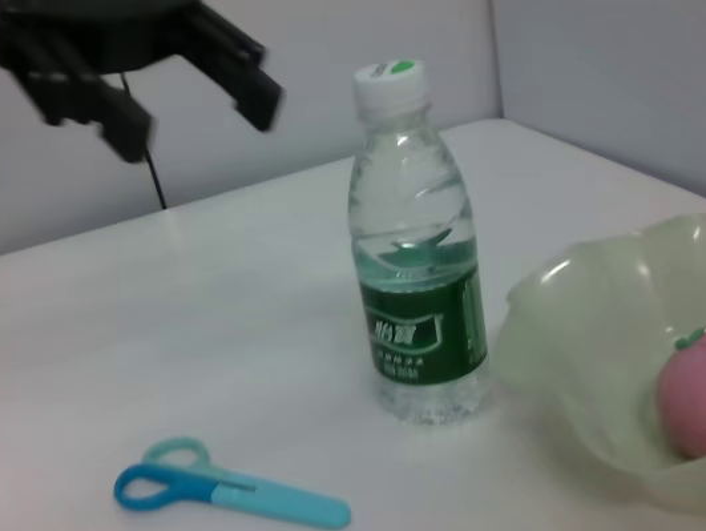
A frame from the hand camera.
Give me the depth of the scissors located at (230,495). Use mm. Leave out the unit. 374
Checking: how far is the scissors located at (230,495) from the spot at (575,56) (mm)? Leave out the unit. 496
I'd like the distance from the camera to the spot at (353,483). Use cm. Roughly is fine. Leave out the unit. 38
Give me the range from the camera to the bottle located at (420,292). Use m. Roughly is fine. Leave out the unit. 0.37
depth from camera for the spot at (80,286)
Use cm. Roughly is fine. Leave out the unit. 63
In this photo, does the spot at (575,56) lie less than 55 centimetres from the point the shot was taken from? no
